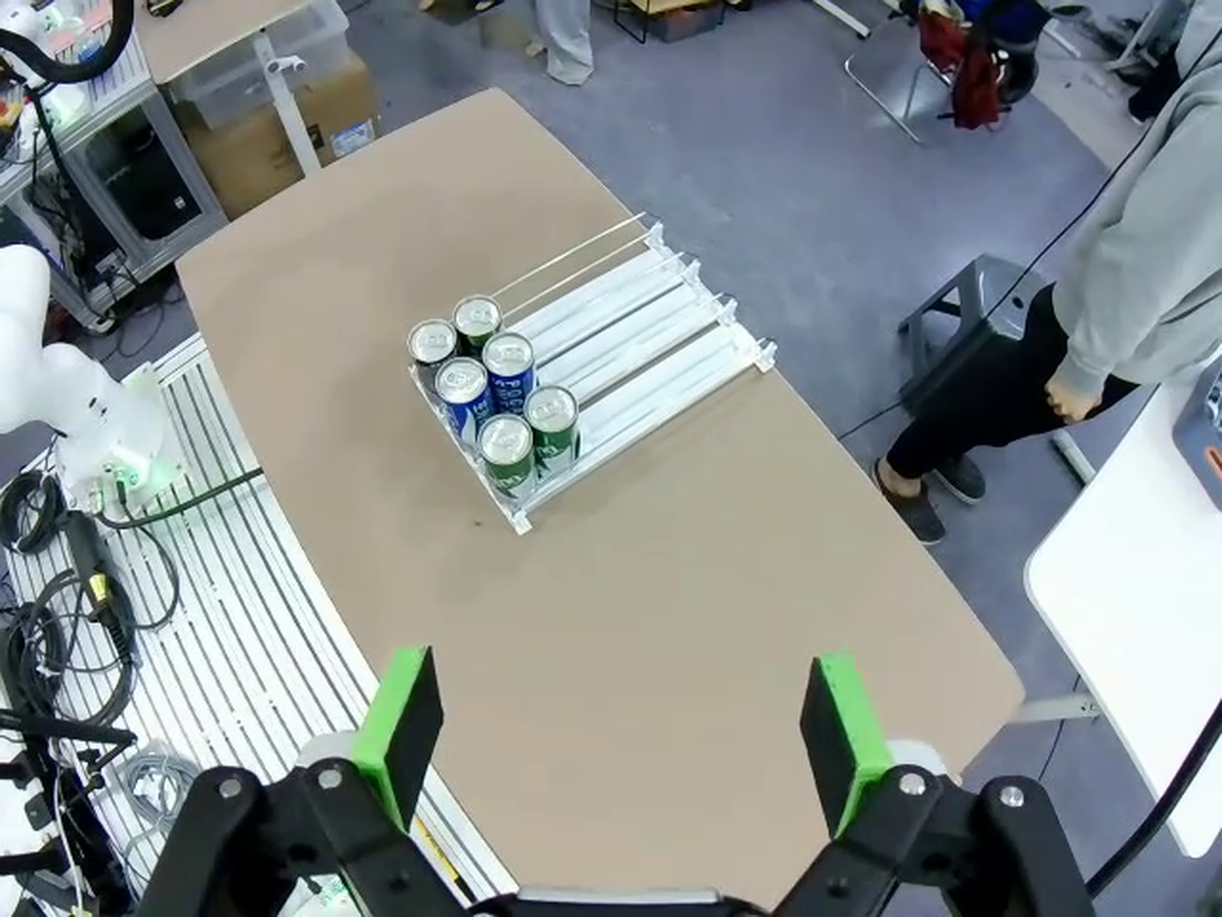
the rack @ (642, 342)–the green can @ (548, 411) distance: 23 centimetres
the green can @ (548, 411) depth from viewpoint: 65 centimetres
the green can @ (548, 411) width estimate: 4 centimetres
camera depth of the rack @ (642, 342): 84 centimetres
